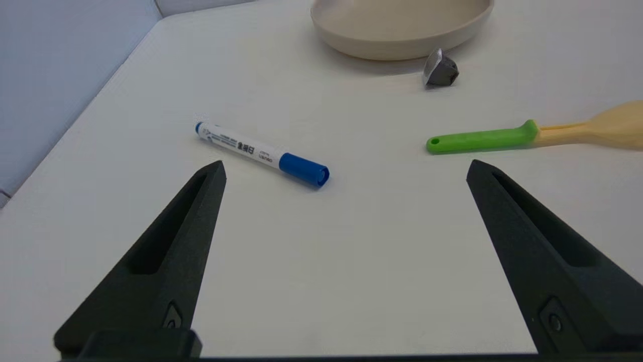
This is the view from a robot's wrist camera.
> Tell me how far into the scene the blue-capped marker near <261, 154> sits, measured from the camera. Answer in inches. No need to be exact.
11
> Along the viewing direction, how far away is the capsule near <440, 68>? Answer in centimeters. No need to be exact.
30
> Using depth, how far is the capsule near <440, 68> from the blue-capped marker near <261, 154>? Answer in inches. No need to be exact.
7
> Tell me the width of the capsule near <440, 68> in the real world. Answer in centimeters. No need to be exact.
3
